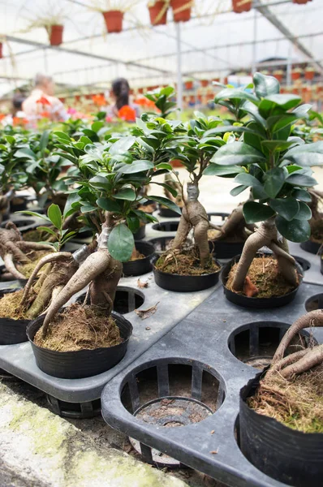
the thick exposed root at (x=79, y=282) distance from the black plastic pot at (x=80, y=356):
8.5 cm
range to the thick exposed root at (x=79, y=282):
68.8 cm
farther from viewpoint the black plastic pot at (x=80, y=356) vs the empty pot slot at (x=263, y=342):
the empty pot slot
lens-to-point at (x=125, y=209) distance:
69.7 cm
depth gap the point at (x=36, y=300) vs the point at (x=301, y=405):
21.0 cm
